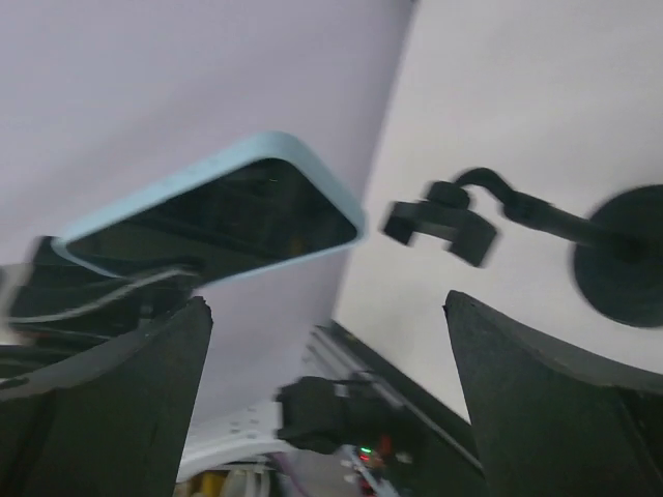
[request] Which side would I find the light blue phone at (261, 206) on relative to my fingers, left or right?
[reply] Left
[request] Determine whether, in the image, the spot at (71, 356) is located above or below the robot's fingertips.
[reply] Below
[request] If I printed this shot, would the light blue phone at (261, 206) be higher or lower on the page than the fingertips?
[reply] Higher
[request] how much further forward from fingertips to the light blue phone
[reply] 5.0 cm
